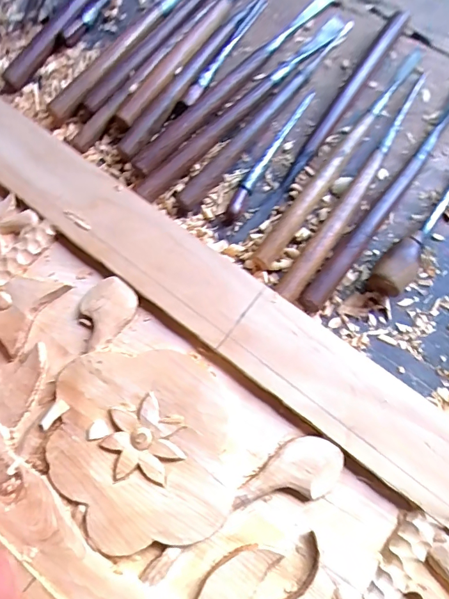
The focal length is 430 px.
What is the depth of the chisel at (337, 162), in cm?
34.5
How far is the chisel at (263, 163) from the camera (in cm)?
35.4
